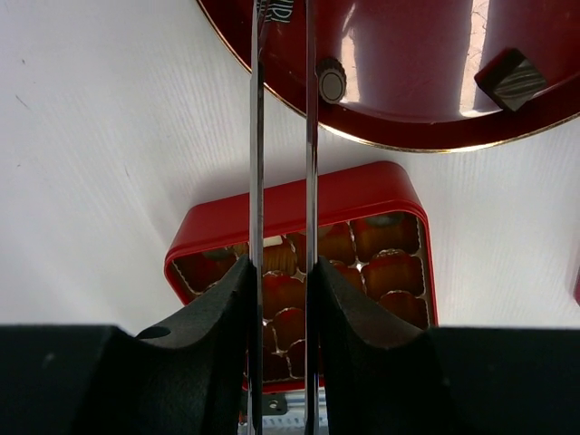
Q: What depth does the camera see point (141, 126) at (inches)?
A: 9.8
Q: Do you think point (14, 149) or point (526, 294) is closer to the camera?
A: point (14, 149)
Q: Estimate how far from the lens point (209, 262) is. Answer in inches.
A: 11.5
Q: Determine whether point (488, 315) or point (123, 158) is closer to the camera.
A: point (123, 158)
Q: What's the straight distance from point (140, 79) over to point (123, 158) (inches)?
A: 2.5
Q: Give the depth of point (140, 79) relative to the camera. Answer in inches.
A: 9.1
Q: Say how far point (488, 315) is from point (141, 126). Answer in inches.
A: 13.9
